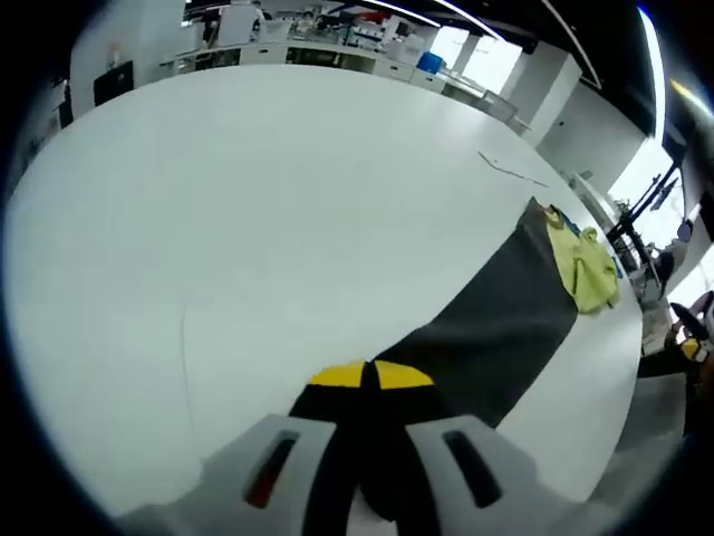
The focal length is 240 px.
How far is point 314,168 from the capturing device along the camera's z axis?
217mm

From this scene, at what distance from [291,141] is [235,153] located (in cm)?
6.8

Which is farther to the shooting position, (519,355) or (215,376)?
(519,355)

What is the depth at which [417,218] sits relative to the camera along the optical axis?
8.45 inches

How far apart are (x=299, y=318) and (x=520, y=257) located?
0.24m

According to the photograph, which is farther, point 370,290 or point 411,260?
point 411,260

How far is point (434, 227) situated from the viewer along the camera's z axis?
0.21 m

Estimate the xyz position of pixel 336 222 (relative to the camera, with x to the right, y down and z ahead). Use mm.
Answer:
(-24, -32, 183)

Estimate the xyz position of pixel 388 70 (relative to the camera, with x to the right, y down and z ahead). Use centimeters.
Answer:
(19.7, -177.0, 162.9)

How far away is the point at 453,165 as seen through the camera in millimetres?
315

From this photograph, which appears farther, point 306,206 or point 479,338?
point 306,206

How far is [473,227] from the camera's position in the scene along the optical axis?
0.24 meters

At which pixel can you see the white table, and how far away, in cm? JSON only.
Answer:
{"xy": [278, 202], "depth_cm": 17.9}

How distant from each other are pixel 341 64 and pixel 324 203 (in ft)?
10.04

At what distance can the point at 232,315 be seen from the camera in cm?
12.0

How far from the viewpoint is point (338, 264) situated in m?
0.16

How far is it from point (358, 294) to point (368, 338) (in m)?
0.03

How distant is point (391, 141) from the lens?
0.30 m
